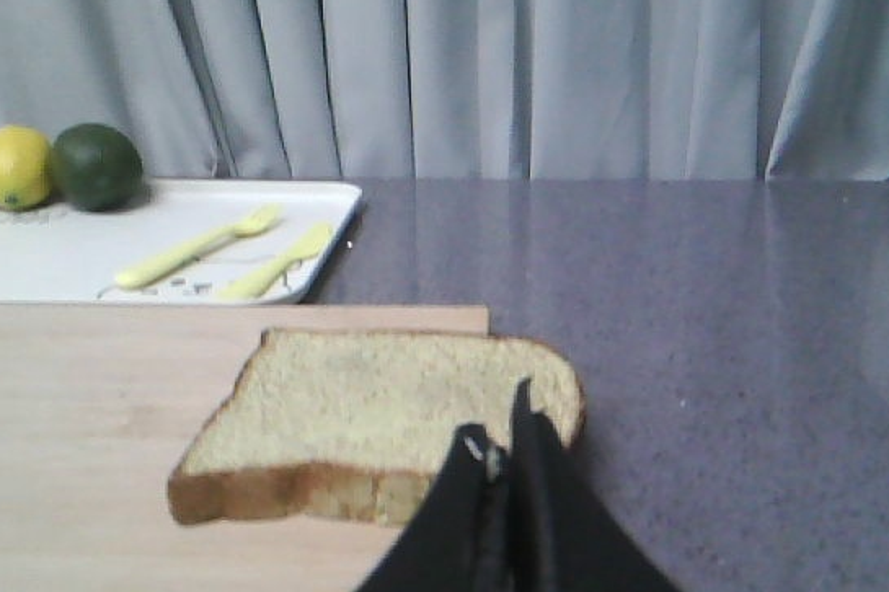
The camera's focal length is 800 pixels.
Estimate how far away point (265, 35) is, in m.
0.75
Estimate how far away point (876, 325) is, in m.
0.47
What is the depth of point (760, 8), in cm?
72.0
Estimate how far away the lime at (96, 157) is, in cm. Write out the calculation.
Physical size ≈ 6.9 cm
Edges: (96, 124), (96, 209)
Apparent size = 209 - 124 = 85 px
Distance = focal length · physical size / apparent size = 800 · 6.9 / 85 = 64.9 cm
